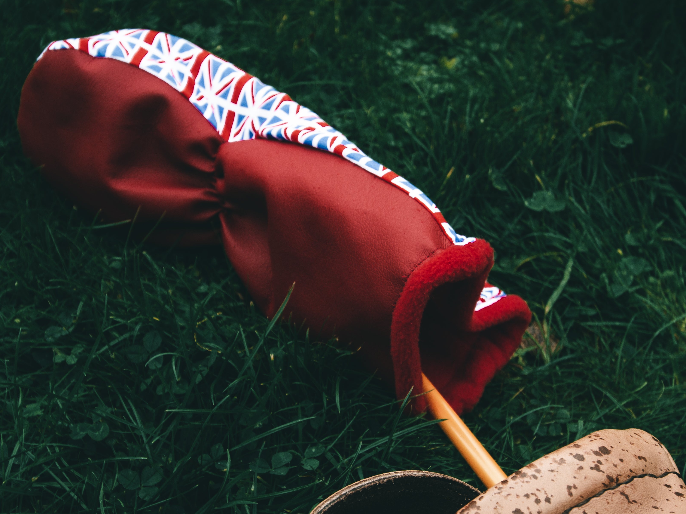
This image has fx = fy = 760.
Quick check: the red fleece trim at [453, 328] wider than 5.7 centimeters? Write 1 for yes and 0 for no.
1
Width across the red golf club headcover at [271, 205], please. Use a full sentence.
A grasp on the red golf club headcover at [271, 205] requires a jaw opening of about 10.0 centimeters.
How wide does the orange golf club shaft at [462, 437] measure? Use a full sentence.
Edge to edge, the orange golf club shaft at [462, 437] spans 1.2 centimeters.
